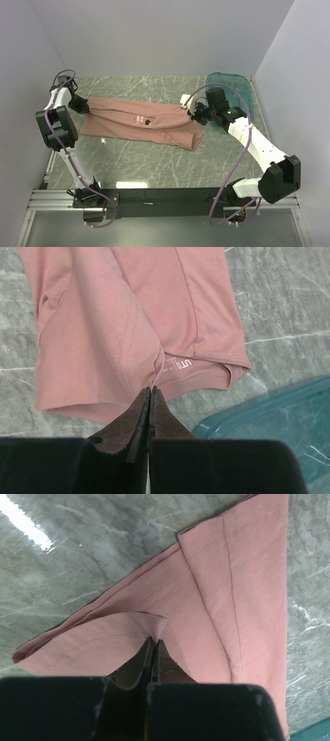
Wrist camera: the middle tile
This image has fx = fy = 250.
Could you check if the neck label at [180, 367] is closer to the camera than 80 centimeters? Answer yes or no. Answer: yes
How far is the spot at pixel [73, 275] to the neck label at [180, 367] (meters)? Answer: 0.177 meters
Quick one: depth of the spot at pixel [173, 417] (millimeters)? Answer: 99 millimeters
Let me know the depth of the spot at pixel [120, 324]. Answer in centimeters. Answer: 18.2 centimeters
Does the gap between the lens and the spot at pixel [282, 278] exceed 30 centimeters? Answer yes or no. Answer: yes
